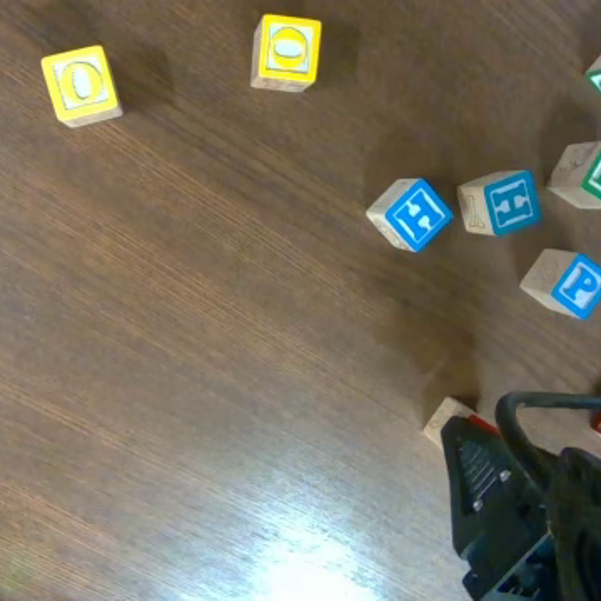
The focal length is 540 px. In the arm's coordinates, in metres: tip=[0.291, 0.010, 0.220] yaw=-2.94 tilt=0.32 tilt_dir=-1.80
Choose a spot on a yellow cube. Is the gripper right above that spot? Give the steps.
Yellow cube: at (287, 34)
Where the gripper would land: (194, 292)
Error right in the picture ≈ 0.046 m
Error up in the picture ≈ 0.136 m
Picture right, in the arm's axes = (cos(yaw), sin(yaw)) = (cos(-2.94), sin(-2.94)) = (-0.980, -0.200)
Picture up, in the arm's axes = (-sin(yaw), cos(yaw)) = (0.200, -0.980)
Move = error right × picture right + error up × picture up = 0.046 × (-0.980, -0.200) + 0.136 × (0.200, -0.980) = (-0.018, -0.142) m
Goal = tip + move = (0.291, 0.010) + (-0.018, -0.142) = (0.273, -0.132) m
Length of the move = √((-0.018)² + (-0.142)²) = 0.143 m
Lined up (within 0.02 m)? 0.143 ≥ 0.02, so no
